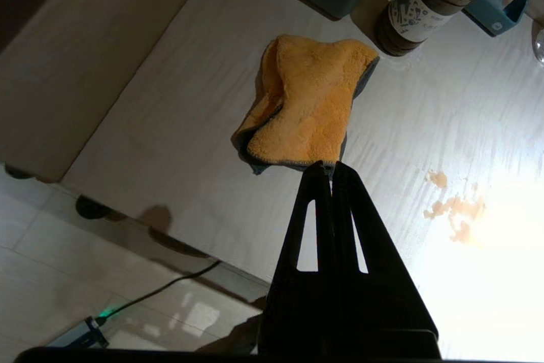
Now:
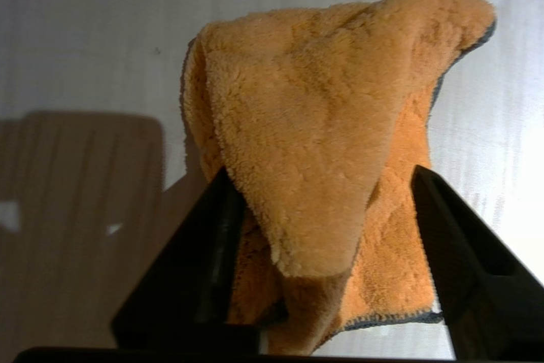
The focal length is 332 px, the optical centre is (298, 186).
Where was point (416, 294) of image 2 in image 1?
[329, 155]
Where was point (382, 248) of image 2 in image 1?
[321, 134]
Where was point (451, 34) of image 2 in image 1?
[361, 57]
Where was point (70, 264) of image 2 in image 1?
[202, 95]
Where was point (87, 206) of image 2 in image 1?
[216, 79]
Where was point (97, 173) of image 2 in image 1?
[224, 69]
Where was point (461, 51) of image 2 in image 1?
[366, 66]
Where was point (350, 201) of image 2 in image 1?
[310, 84]
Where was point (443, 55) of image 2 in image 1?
[359, 65]
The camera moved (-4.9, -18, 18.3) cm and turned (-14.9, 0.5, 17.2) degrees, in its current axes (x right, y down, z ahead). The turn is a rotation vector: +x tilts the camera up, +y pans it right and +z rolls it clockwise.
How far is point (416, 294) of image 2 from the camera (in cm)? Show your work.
Same point in image 1: (329, 155)
Lens distortion: small
With the camera's turn undone = (329, 155) rotated by (14.9, -0.5, -17.2) degrees = (303, 57)
Parallax in y = 57 - 294 = -237 px
Pixels from centre = 57 - 186 = -129 px
Depth = (focal length * move down - pixels from centre * move ahead) / parallax = (332 * (-18) - (-129) * 18.3) / (-237) = (-5976 - (-2360.7)) / (-237) = -3615.3 / (-237) = 15.3 cm
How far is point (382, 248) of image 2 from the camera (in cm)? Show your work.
Same point in image 1: (321, 134)
Lens distortion: small
With the camera's turn undone = (321, 134) rotated by (14.9, -0.5, -17.2) degrees = (289, 36)
Parallax in y = 36 - 248 = -212 px
Pixels from centre = 36 - 186 = -150 px
Depth = (focal length * move down - pixels from centre * move ahead) / parallax = (332 * (-18) - (-150) * 18.3) / (-212) = (-5976 - (-2745)) / (-212) = -3231 / (-212) = 15.2 cm
